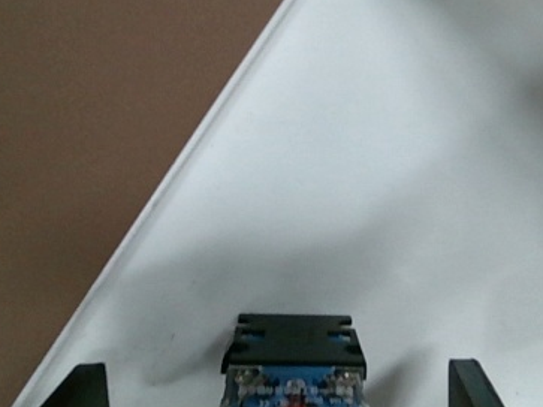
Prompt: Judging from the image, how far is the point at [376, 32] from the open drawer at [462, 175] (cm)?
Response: 4.6 centimeters.

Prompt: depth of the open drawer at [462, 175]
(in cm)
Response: 15.7 centimeters.

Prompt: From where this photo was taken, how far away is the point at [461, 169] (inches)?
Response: 6.1 inches.

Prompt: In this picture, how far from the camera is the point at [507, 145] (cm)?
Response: 15.5 centimeters.

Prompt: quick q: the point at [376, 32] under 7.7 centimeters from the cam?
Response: No.

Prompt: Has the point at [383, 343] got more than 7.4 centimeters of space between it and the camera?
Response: Yes.

